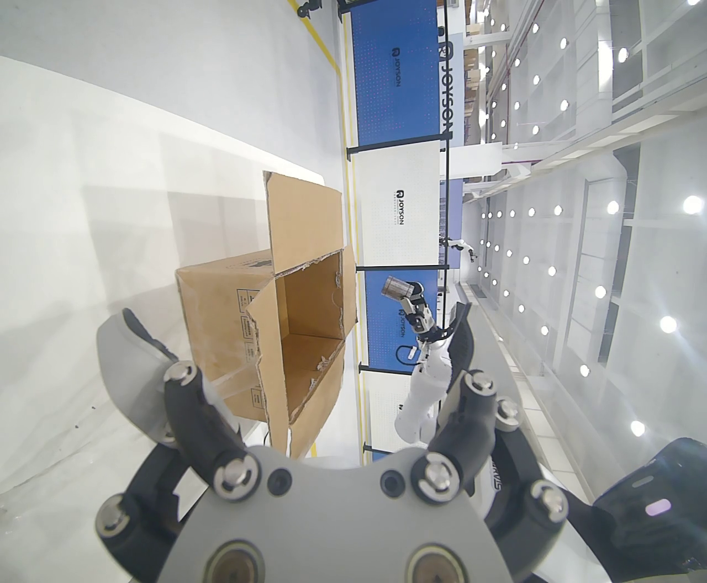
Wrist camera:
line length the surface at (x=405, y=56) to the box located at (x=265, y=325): 364 cm
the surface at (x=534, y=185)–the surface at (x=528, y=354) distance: 389 cm
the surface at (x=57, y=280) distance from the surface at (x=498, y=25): 783 cm
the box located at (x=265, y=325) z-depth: 31 cm
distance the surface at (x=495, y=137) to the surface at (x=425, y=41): 484 cm
